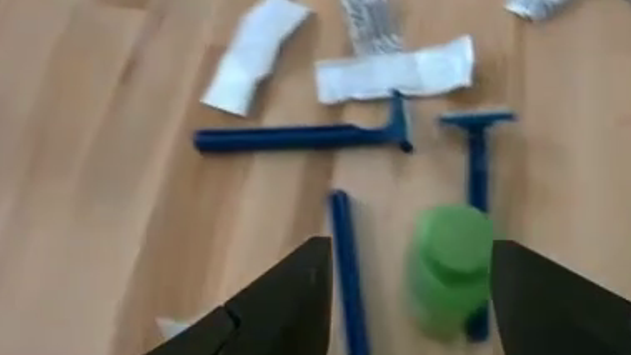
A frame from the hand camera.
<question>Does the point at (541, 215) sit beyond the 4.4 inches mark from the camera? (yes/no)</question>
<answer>yes</answer>
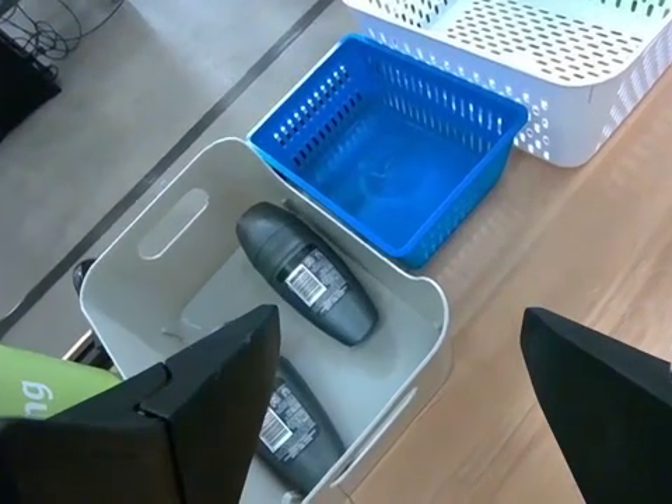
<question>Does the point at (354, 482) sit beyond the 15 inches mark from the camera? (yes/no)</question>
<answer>no</answer>
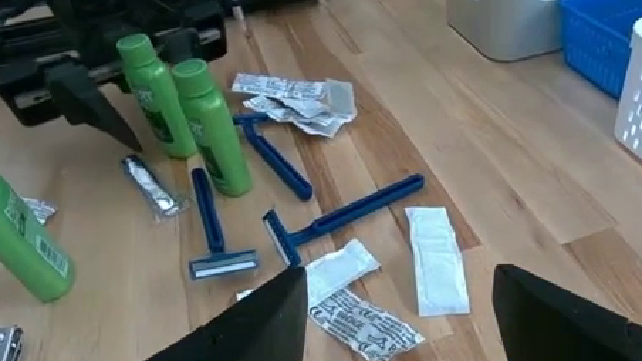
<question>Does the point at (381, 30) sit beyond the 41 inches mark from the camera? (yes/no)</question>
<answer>no</answer>
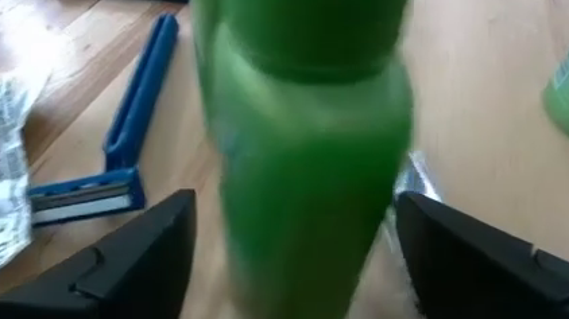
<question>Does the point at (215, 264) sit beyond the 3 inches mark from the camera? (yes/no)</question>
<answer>yes</answer>
